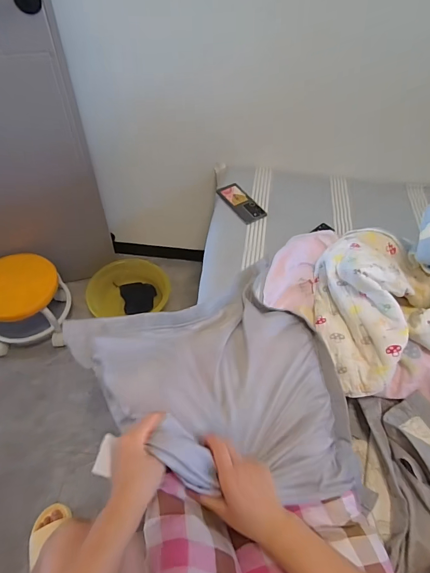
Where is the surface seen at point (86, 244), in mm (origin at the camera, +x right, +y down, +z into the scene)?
(-474, -155, 1315)

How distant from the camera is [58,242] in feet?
4.43

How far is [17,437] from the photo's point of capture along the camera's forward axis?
106.9cm

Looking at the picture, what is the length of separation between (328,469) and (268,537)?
0.15 metres

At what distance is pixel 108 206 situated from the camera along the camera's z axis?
1.40m

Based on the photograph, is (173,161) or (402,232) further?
(173,161)

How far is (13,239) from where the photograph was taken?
1418 millimetres

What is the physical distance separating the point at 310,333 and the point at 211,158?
95.6cm

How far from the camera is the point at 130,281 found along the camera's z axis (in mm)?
1372

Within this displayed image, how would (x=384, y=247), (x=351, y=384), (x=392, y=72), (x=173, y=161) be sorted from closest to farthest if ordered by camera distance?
(x=351, y=384) → (x=384, y=247) → (x=392, y=72) → (x=173, y=161)

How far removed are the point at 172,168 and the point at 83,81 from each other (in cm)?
41.5

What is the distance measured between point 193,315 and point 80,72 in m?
1.06

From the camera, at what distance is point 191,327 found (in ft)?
2.07

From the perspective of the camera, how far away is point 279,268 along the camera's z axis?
33.64 inches

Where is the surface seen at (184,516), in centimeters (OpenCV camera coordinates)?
(-3.7, 28.2, 43.6)

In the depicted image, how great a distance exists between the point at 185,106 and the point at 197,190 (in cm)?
30.4

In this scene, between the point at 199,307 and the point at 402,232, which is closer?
the point at 199,307

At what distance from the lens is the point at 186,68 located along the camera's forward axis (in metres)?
1.27

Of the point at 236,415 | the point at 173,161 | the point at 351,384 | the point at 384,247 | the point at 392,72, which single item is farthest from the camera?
the point at 173,161

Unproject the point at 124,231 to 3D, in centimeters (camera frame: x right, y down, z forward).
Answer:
(-36.6, -22.5, 144.4)

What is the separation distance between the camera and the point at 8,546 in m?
0.88

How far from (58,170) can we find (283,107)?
0.79 meters
